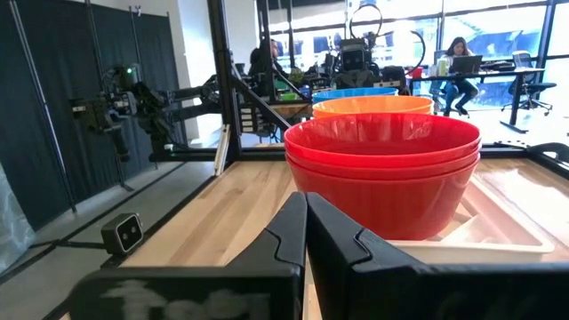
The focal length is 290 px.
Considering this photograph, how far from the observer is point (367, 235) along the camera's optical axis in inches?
2.84

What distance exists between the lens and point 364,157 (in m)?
0.156

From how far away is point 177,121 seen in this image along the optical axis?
91.3 centimetres

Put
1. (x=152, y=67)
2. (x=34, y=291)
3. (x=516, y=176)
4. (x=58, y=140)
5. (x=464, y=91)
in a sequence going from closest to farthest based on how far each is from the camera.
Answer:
1. (x=516, y=176)
2. (x=34, y=291)
3. (x=58, y=140)
4. (x=152, y=67)
5. (x=464, y=91)

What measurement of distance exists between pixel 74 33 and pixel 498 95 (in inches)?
210.30

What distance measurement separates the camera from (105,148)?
2.728m

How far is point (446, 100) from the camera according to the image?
4.220 metres

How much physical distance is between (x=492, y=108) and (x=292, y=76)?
387.0 centimetres

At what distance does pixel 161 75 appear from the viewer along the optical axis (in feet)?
10.807

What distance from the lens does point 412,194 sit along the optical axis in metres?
0.148

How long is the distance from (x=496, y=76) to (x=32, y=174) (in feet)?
17.464

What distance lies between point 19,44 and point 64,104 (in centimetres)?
48.1

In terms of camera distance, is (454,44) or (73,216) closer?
(73,216)

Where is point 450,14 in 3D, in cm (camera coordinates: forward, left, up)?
(436.2, -253.8, 218.4)

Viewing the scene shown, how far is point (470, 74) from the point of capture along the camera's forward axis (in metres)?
3.870

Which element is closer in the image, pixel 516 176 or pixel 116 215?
pixel 516 176

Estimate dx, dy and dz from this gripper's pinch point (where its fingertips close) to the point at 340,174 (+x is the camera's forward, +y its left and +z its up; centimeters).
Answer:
(4.8, -2.1, 1.0)

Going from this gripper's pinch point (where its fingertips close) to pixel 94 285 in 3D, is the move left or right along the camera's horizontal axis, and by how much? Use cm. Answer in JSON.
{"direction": "left", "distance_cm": 3.2}

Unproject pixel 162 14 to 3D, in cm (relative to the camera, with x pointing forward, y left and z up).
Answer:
(328.4, 138.0, 164.0)

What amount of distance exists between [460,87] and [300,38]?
253.3 cm

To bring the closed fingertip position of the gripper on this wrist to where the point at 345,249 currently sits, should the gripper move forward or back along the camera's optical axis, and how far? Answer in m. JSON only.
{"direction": "back", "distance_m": 0.043}

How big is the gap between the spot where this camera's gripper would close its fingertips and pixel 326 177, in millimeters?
57

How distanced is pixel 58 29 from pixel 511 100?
5605 millimetres

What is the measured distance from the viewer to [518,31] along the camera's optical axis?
13.932 feet

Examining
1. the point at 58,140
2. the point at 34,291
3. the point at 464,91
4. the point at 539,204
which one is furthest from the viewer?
the point at 464,91

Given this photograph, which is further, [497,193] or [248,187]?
[248,187]

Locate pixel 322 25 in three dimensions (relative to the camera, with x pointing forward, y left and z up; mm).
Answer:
(4606, -621, 2121)
